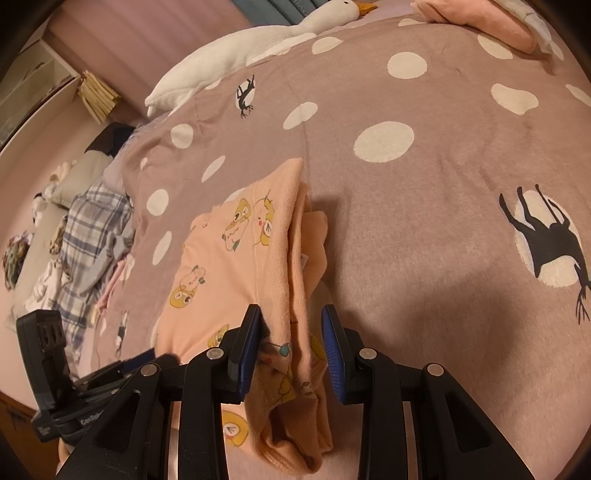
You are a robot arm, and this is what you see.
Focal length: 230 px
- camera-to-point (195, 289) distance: 190 mm
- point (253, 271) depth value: 143 mm
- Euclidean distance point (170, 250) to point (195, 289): 195 mm
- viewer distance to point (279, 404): 93 mm
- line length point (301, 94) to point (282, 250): 348 mm
